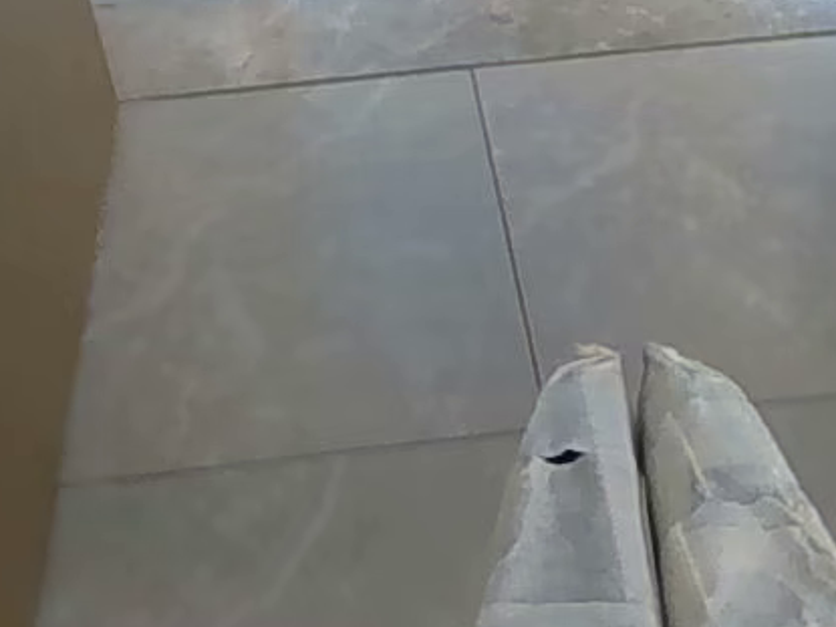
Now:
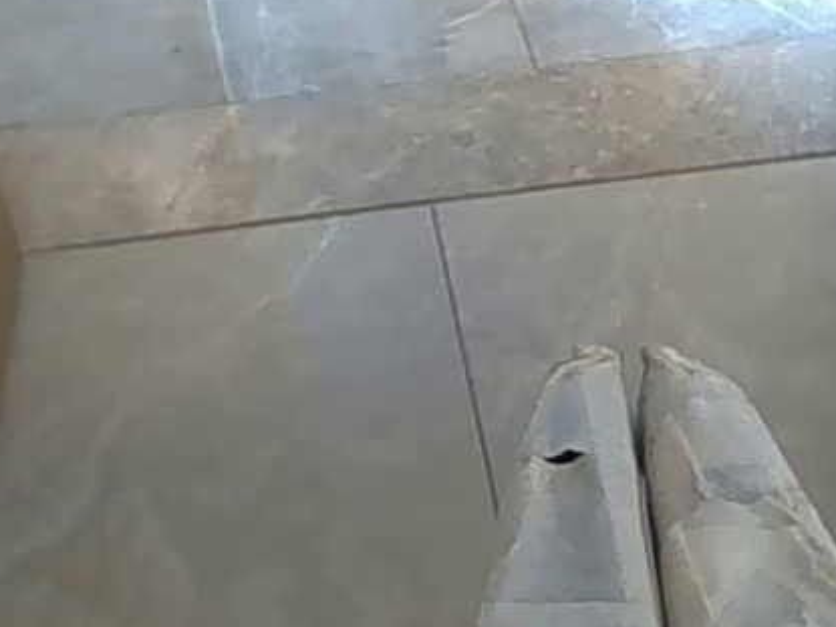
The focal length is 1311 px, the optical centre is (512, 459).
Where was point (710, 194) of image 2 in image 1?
[715, 63]
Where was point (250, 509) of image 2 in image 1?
[312, 291]
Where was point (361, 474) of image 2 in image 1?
[406, 267]
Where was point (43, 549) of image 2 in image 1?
[139, 317]
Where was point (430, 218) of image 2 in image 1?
[469, 79]
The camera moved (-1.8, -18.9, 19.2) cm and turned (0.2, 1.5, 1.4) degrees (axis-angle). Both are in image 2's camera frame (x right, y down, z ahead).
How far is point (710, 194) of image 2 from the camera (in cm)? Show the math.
Same point in image 1: (715, 63)
Lens distortion: small
Without the rotation = (715, 63) rotated by (-0.2, -1.5, -1.4) degrees = (670, 65)
Disparity in y = 65 − 194 = -129 px
Pixels from centre = 65 − 459 = -394 px
Depth = (focal length × move down − pixels from centre × move ahead) ÷ disparity = (1311 × (-18.9) − (-394) × 19.2) ÷ (-129) = (-24777.9 − (-7564.8)) ÷ (-129) = -17213.1 ÷ (-129) = 133.4 cm
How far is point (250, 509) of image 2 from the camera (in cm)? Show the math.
Same point in image 1: (312, 291)
Lens distortion: small
Without the rotation = (312, 291) rotated by (-0.2, -1.5, -1.4) degrees = (273, 300)
Disparity in y = 300 − 509 = -209 px
Pixels from centre = 300 − 459 = -159 px
Depth = (focal length × move down − pixels from centre × move ahead) ÷ disparity = (1311 × (-18.9) − (-159) × 19.2) ÷ (-209) = (-24777.9 − (-3052.8)) ÷ (-209) = -21725.1 ÷ (-209) = 103.9 cm
